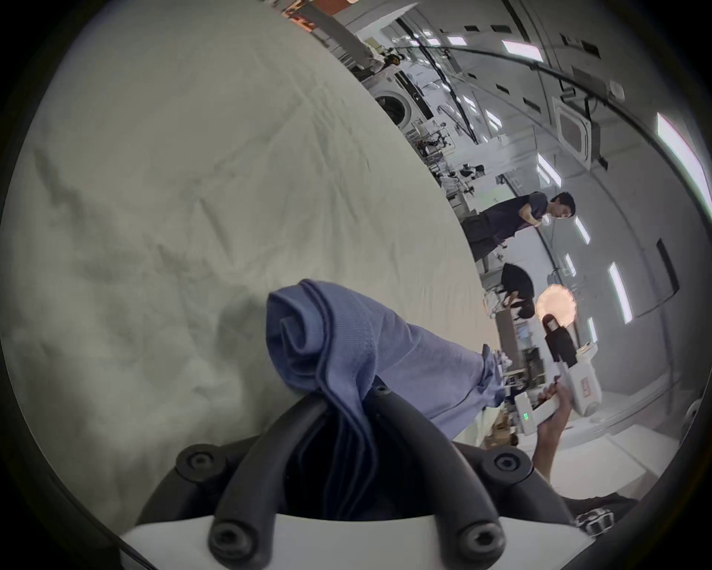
The scene depth at the spot at pixel 464,183 is 173.2 inches.
Looking at the spot at pixel 232,151 and the spot at pixel 365,174, the one further back is the spot at pixel 365,174.
As the crow flies, the spot at pixel 234,298 to the spot at pixel 361,247 is 5.4 inches.
The spot at pixel 361,247 appears at a camera distance of 8.3 inches.
The photo places the spot at pixel 234,298 at a depth of 3.9 inches.
The real-world distance between the spot at pixel 464,183 and the spot at pixel 232,151 is approximately 222.8 inches.
A string stretched from the spot at pixel 259,227 to the spot at pixel 290,173 would measure 2.6 inches.
The spot at pixel 290,173 appears at a camera distance of 6.1 inches.
